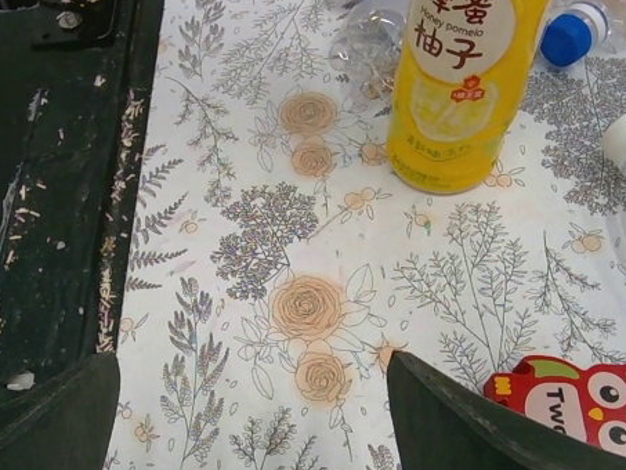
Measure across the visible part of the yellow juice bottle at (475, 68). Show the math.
Real size ≈ 6.0 cm
Endpoints: (404, 48), (525, 83)
Size in pixels = √((525 - 404)² + (83 - 48)²) = 126 px
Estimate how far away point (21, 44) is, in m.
0.44
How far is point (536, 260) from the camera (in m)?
0.30
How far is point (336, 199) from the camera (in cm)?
33.7
